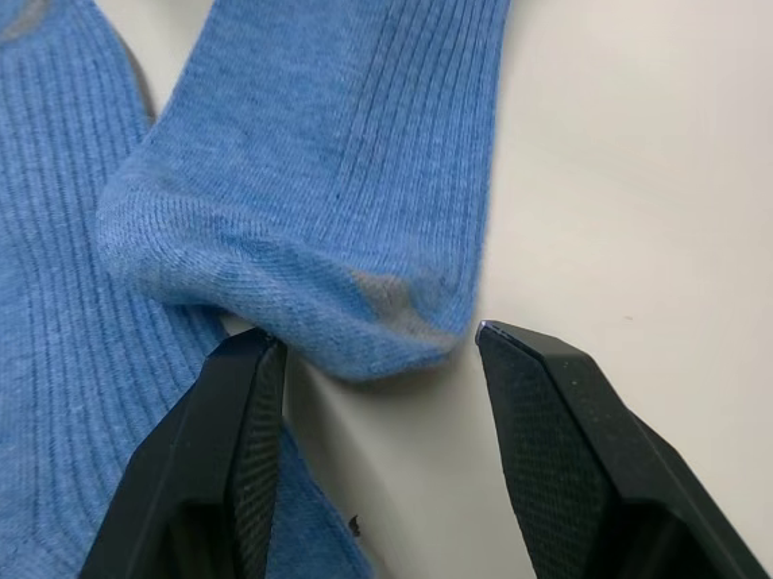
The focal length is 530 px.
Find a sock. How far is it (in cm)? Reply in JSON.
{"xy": [304, 192], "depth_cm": 10.8}
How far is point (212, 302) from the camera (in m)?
0.091
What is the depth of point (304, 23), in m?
0.122
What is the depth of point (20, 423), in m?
0.095
